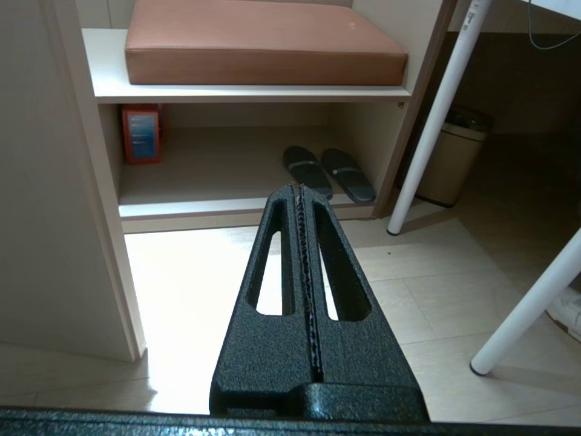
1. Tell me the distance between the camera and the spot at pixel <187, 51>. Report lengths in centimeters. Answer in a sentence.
The spot at pixel <187, 51> has a depth from the camera of 87.0 centimetres.
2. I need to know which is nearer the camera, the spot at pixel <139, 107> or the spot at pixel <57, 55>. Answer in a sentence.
Comparing the spot at pixel <139, 107> and the spot at pixel <57, 55>, the smaller distance from the camera belongs to the spot at pixel <57, 55>.
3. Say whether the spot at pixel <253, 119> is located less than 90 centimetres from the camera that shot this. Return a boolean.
False
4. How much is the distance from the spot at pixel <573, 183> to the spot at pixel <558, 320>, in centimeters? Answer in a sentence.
The estimated distance from the spot at pixel <558, 320> to the spot at pixel <573, 183> is 76.8 centimetres.
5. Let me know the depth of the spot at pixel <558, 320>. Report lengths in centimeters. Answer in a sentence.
Measured from the camera, the spot at pixel <558, 320> is 105.7 centimetres away.
